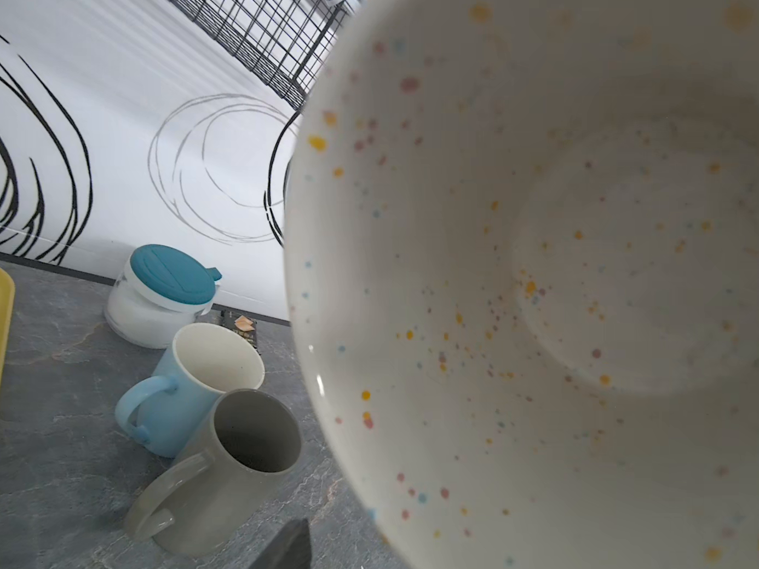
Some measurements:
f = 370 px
<question>Is the blue mug @ (x=210, y=363) within reach for the gripper fingertips if they can only go 16 cm in a straight line?</question>
<answer>no</answer>
<question>Assuming the gripper does not move, does the grey mug @ (x=265, y=436) need to slide leftward to line up with it?</question>
<answer>no</answer>
<question>Does pushing the gripper 11 cm ahead make its fingertips overshoot the grey mug @ (x=265, y=436)?</question>
<answer>no</answer>
